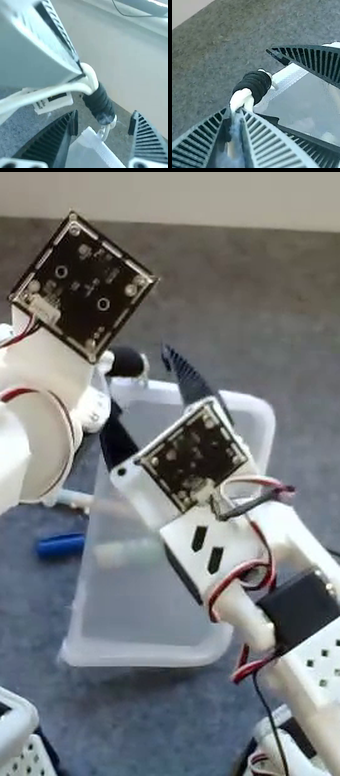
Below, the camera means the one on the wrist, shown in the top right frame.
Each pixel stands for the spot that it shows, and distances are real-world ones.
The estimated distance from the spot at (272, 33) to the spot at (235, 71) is 9.8 centimeters.
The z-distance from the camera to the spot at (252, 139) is 10.3 centimeters.
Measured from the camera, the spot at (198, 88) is 38.2 centimeters away.
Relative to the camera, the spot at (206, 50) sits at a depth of 41.5 centimeters.
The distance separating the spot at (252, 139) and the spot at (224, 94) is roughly 27.2 centimeters.
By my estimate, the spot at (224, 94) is 37.0 centimeters from the camera.
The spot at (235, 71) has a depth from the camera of 38.6 centimeters.
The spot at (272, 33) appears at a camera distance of 40.9 centimeters.
